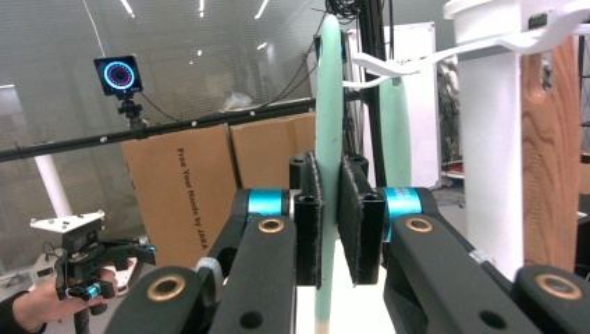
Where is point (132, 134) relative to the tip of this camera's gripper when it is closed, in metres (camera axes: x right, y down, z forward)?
(-0.647, -0.131, 1.068)

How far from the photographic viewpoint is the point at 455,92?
2504mm

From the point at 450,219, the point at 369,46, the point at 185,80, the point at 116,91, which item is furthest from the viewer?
the point at 185,80

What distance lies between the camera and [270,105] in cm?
133.9

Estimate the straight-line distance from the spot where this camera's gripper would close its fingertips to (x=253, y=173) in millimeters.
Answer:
1913

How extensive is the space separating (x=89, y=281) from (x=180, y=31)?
2.52m

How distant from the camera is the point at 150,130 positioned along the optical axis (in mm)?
1208

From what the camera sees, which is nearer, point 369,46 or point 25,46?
point 369,46

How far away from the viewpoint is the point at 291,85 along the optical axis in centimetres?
283.9

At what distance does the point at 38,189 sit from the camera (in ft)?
7.57

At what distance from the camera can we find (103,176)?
2588 millimetres

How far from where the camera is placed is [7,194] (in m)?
2.25

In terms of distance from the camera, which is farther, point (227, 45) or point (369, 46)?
point (227, 45)

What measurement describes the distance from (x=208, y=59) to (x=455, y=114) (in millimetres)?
2302

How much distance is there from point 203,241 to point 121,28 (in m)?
1.79

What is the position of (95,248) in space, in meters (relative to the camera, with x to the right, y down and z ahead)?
(-0.313, 0.129, 0.469)

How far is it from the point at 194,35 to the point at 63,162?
1.51 metres

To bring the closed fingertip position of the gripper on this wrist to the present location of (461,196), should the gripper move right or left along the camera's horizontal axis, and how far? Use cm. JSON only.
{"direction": "right", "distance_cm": 136.0}

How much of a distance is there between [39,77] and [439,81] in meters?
3.17

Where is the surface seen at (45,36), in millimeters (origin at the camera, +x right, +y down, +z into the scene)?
(-1890, -976, 2267)

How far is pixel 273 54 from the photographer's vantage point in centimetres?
275.7

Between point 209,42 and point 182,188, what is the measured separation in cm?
135.8

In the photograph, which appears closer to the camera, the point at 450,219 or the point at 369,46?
the point at 369,46

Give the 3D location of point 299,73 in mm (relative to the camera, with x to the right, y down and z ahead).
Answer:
(41, -873, 2838)

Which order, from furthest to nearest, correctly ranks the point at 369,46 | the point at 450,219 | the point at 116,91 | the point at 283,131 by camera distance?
the point at 450,219, the point at 283,131, the point at 369,46, the point at 116,91

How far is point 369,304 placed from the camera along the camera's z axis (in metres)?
0.57

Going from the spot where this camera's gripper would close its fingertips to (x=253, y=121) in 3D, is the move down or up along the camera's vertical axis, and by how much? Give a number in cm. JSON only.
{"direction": "up", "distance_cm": 31.6}
